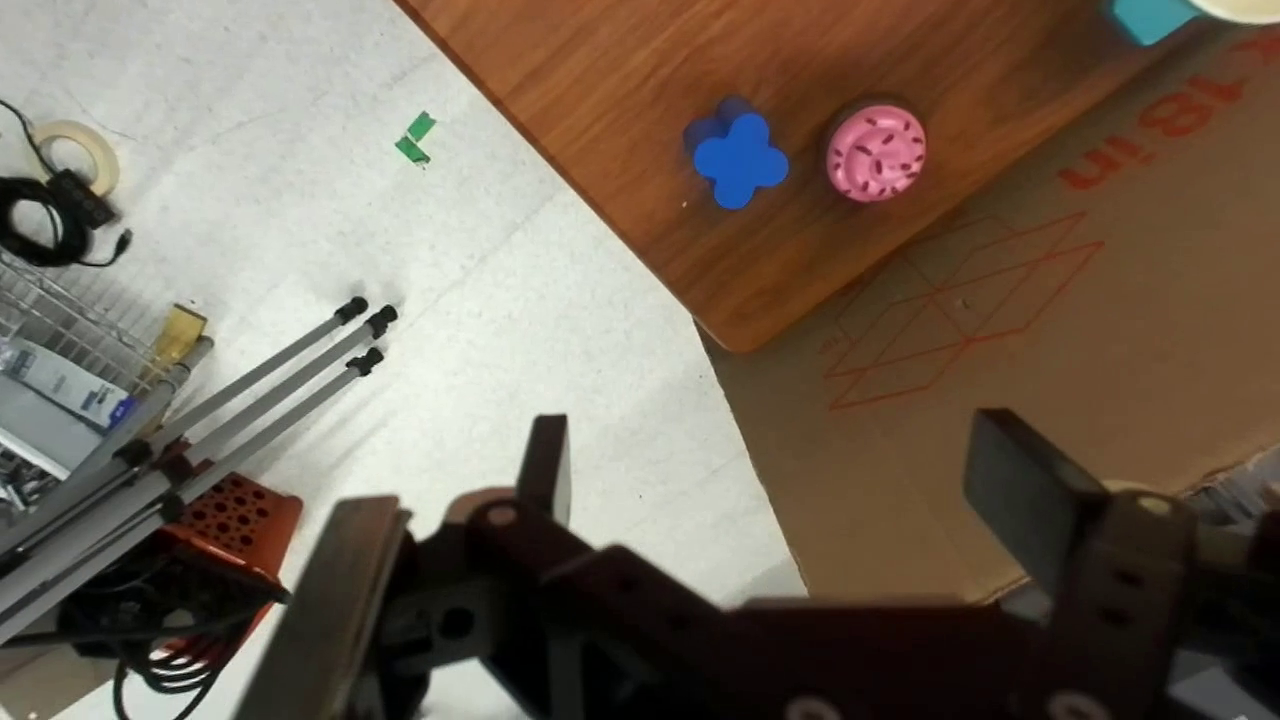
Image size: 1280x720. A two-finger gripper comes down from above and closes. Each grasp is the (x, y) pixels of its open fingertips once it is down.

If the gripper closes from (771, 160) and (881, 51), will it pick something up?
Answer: No

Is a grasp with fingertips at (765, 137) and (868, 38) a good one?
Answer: No

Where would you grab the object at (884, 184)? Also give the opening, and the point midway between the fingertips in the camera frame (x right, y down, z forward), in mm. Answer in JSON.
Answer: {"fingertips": [[813, 196], [916, 85]], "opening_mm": 64, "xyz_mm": [105, -101, 342]}

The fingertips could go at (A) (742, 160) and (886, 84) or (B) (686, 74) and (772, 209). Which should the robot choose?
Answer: B

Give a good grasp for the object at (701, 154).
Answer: [[680, 177], [784, 111]]

